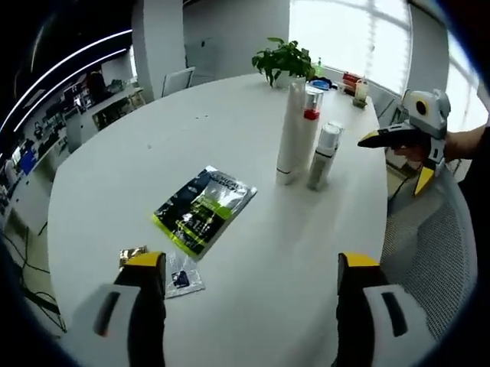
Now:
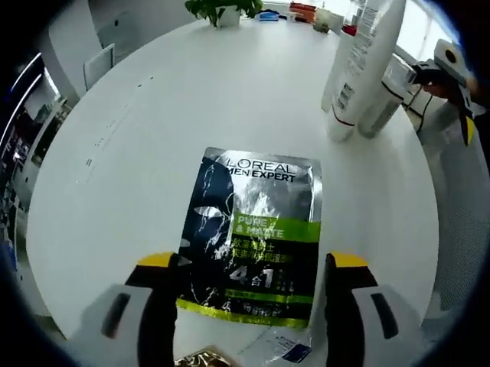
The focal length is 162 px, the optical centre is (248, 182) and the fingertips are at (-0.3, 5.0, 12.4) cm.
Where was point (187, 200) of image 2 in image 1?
[187, 182]
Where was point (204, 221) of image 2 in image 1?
[188, 192]
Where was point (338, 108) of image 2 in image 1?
[278, 159]
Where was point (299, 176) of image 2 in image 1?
[240, 191]
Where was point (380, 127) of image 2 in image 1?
[317, 181]
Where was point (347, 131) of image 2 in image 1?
[288, 178]
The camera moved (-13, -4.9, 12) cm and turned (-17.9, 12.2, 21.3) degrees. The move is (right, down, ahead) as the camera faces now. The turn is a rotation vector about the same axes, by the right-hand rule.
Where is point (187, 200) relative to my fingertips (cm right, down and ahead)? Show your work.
Match in image 1: (187, 182)
Lens distortion: small
With the camera's turn undone = (187, 182) rotated by (17.9, -12.2, -21.3) degrees = (136, 161)
Parallax in x = 136 − 187 = -51 px
Pixels from centre = 136 − 248 = -112 px
Depth = (focal length × move right − pixels from centre × move ahead) / parallax = (162 × (-13) − (-112) × 12) / (-51) = (-2106 − (-1344)) / (-51) = -762 / (-51) = 14.9 cm
Right of the camera ≈ -5.8 cm
Down from the camera ≈ 1.8 cm
From the fingertips = (right, down, depth) − fingertips = (-5.8, 1.8, 14.9) − (-0.3, 5.0, 12.4) = (-5.5, -3.2, 2.5) cm
Between the fingers? no
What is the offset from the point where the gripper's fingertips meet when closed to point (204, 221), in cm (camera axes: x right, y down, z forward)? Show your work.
Match in image 1: (188, 192)
Lens distortion: small
With the camera's turn undone = (188, 192) rotated by (17.9, -12.2, -21.3) degrees = (144, 171)
Parallax in x = 144 − 204 = -60 px
Pixels from centre = 144 − 248 = -104 px
Depth = (focal length × move right − pixels from centre × move ahead) / parallax = (162 × (-13) − (-104) × 12) / (-60) = (-2106 − (-1248)) / (-60) = -858 / (-60) = 14.3 cm
Right of the camera ≈ -4.0 cm
Down from the camera ≈ 3.6 cm
From the fingertips = (right, down, depth) − fingertips = (-4.0, 3.6, 14.3) − (-0.3, 5.0, 12.4) = (-3.7, -1.4, 1.9) cm
Between the fingers? no
